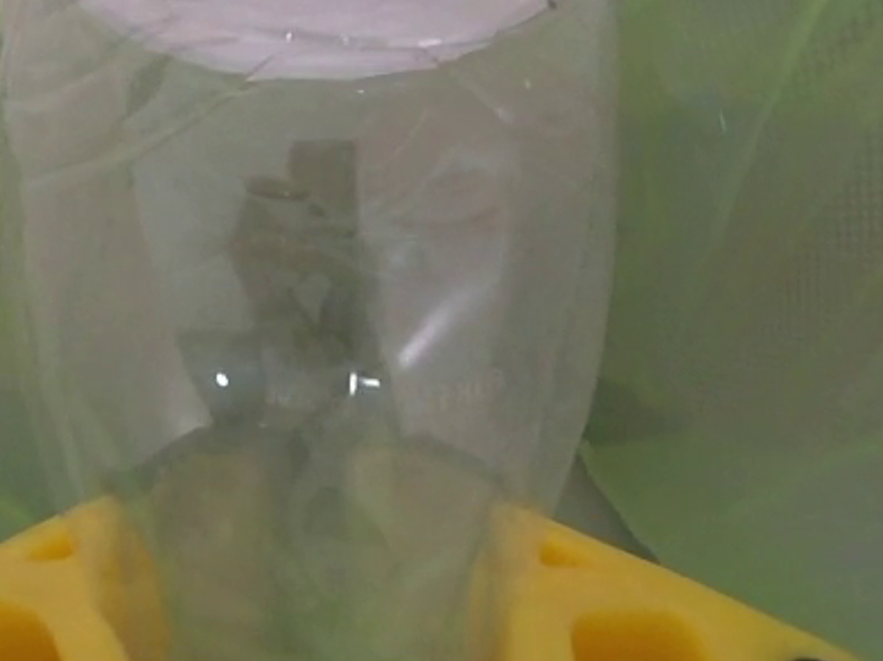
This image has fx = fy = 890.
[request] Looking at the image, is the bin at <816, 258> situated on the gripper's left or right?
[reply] Looks like right.
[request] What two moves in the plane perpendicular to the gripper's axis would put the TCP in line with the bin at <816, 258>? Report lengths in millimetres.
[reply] It's 126 mm to the right and 34 mm down in the gripper's frame.
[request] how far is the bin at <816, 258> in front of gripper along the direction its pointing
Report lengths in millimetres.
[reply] Roughly 132 mm.
